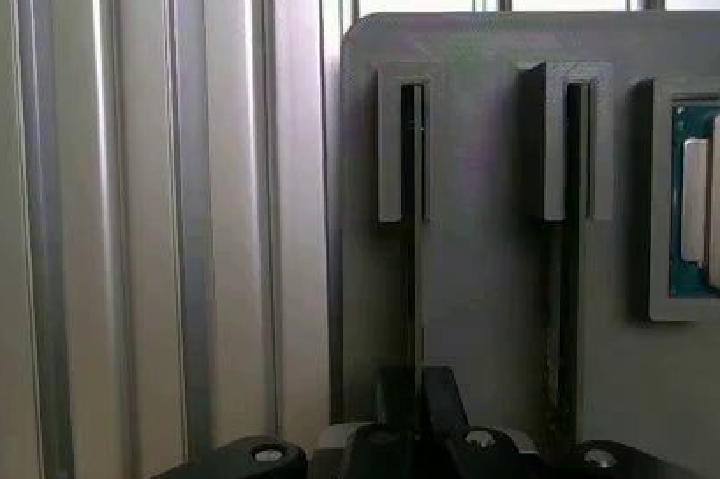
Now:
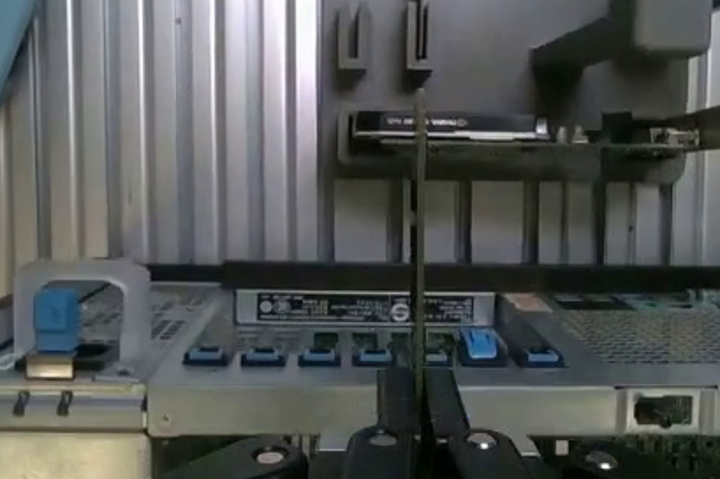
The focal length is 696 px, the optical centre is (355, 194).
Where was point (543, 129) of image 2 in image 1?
out of view
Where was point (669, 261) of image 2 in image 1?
out of view
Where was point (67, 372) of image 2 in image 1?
out of view
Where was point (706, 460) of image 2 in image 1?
out of view
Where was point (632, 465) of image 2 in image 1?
on the gripper
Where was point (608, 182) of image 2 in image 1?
out of view
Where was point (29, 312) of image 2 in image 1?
out of view
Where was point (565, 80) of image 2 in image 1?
out of view
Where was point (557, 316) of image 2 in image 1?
out of view
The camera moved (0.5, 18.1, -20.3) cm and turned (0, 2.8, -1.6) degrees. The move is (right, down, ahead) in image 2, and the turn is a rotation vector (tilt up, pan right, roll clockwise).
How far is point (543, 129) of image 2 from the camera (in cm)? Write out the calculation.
Same point in image 1: out of view, so can't triangulate
Estimated depth ≈ 31.7 cm
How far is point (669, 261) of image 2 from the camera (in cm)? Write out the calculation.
Same point in image 1: out of view, so can't triangulate
Estimated depth ≈ 40.6 cm
